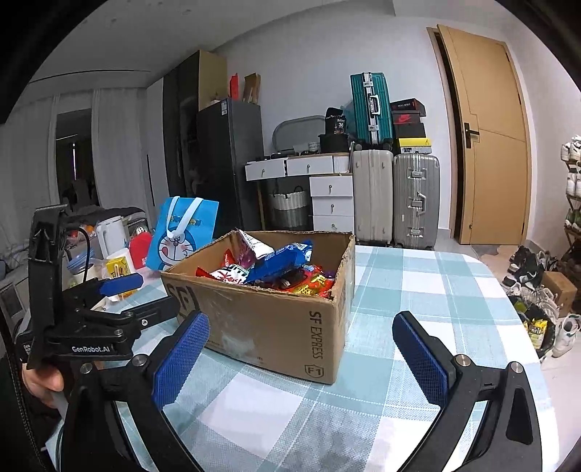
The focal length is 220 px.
If you stretched a string from the spot at pixel (380, 210) straight to the spot at pixel (122, 241), how long would it be? Report lengths in centimetres. Return JSON.
Answer:
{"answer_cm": 173}
Tell me the distance from the viewpoint to the spot at pixel (280, 80). Report lengths in centimetres. Return JSON.
Answer:
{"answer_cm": 210}
depth of the spot at pixel (401, 112)
Report lengths in centimetres. Return JSON.
Answer:
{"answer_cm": 150}
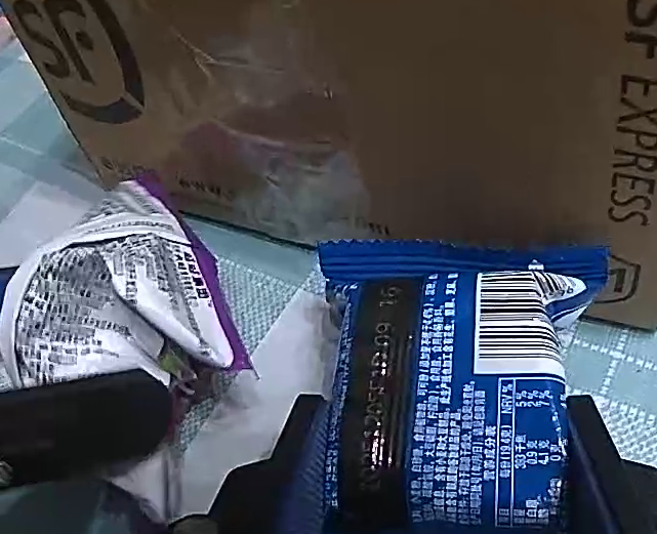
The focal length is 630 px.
If you stretched a string from the spot at pixel (637, 510) straight to the spot at pixel (247, 448), how long would it be? Report lengths in centimetres. Return JSON.
Answer:
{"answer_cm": 10}
Tell me the distance from the viewpoint to the spot at pixel (578, 450). Report lengths in centimetres. Return JSON.
Answer:
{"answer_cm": 9}
depth of the spot at pixel (150, 187)
Report lengths in centimetres. Return JSON.
Answer:
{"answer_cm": 16}
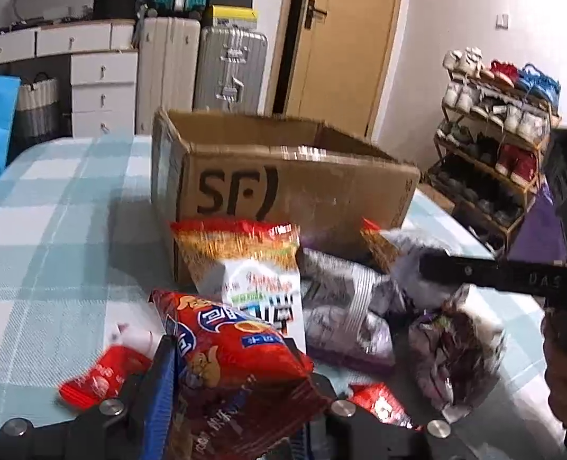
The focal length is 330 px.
If you stretched a string from the spot at pixel (471, 391) straight to the spot at pixel (389, 113), how long would it be? Report lengths in centimetres. Return JSON.
Answer:
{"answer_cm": 310}
Tell me the distance from the viewpoint to the spot at pixel (394, 21). Report lengths in centimetres. Return JSON.
Answer:
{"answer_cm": 243}
depth of the spot at pixel (412, 150)
Report lengths in centimetres. Return JSON.
Answer:
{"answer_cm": 262}
